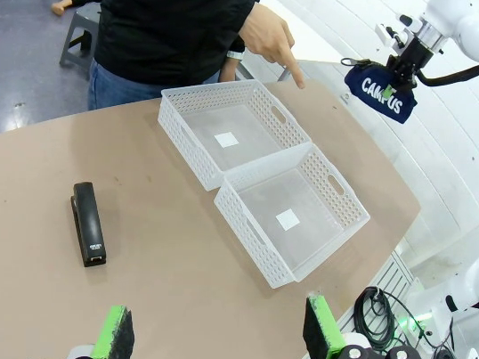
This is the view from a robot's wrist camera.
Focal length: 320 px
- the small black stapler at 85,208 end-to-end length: 0.118 m
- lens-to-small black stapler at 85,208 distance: 0.426 m
